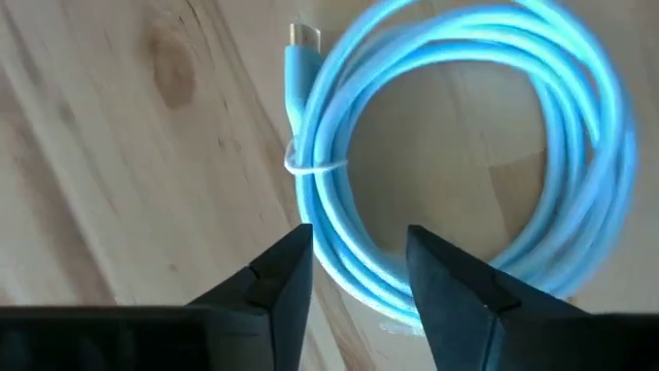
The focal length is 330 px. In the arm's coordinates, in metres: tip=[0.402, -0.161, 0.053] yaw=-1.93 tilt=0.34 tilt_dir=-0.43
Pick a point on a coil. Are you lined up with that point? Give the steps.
Coil: pixel (463, 155)
Spot straight below the gripper: (356, 236)
Gap right in the picture ~ 0.051 m
Gap up in the picture ~ 0.034 m
Picture right, in the arm's axes = (cos(yaw), sin(yaw)) = (cos(-1.93), sin(-1.93)) = (-0.352, -0.936)
Picture up, in the arm's axes = (-sin(yaw), cos(yaw)) = (0.936, -0.352)
Move = gap right * picture right + gap up * picture up = 0.051 * (-0.352, -0.936) + 0.034 * (0.936, -0.352) = (0.014, -0.060) m
Target = tip + move = (0.402, -0.161) + (0.014, -0.060) = (0.416, -0.221) m
Distance to move = sqrt(0.014**2 + (-0.060)**2) = 0.062 m
Lined up (within 0.02 m)? 0.062 >= 0.02, so no
